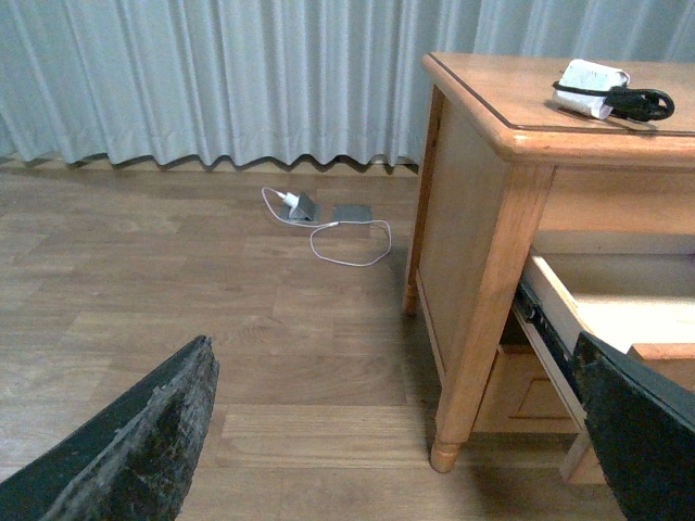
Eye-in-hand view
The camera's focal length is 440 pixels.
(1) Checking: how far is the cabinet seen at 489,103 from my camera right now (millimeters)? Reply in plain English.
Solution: The camera sees the cabinet seen at 489,103 at a depth of 390 mm.
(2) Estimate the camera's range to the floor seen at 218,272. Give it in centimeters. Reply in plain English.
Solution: From the viewpoint of this photo, the floor seen at 218,272 is 107.9 cm away.
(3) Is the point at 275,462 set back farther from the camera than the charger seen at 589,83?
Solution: Yes
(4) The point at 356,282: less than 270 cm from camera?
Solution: Yes
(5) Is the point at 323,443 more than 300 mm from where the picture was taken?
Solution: Yes
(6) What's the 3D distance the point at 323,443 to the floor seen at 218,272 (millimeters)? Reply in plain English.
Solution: From the point at 323,443 to the floor seen at 218,272 it is 552 mm.
